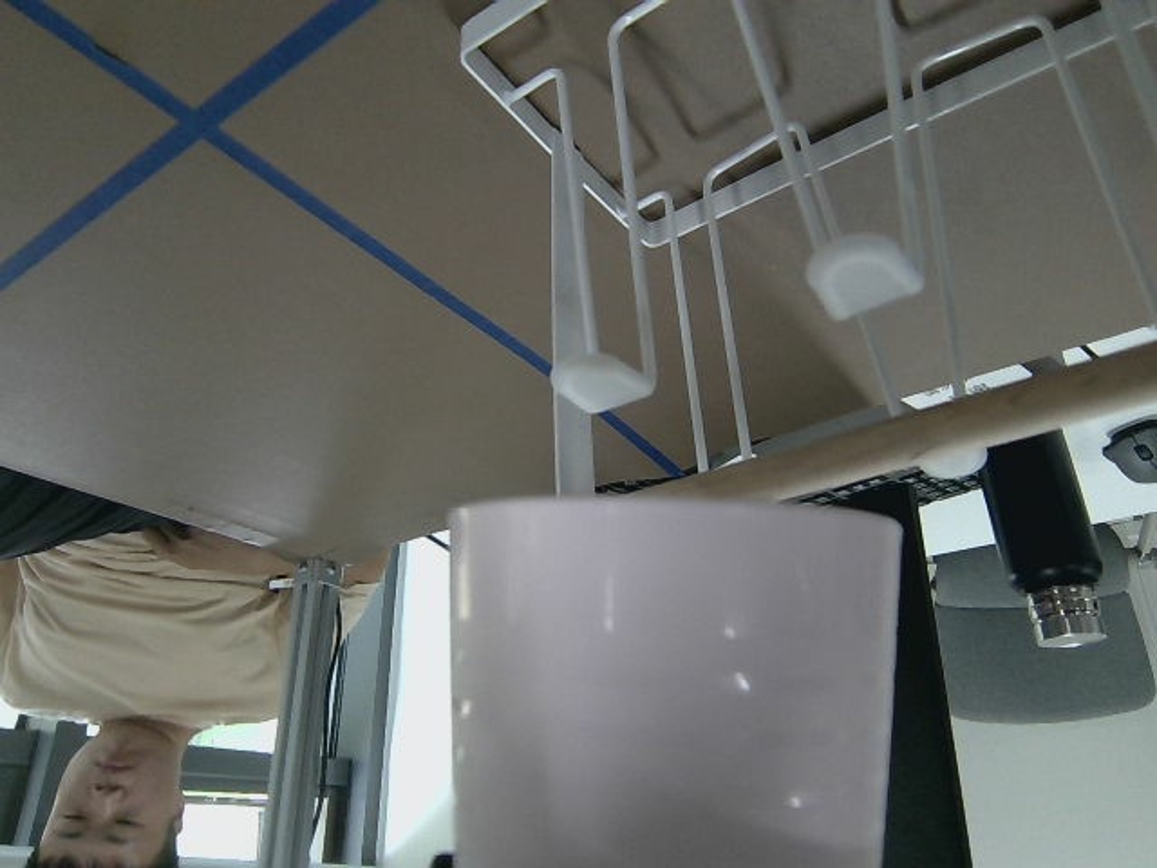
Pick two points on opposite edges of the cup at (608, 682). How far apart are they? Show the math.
Real span ~ 6.4 cm
Endpoints: (452, 682), (892, 682)
Apparent span = 892 - 452 = 440 px
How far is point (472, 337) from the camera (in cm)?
47.0
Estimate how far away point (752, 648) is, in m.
0.107
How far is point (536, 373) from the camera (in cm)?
50.8
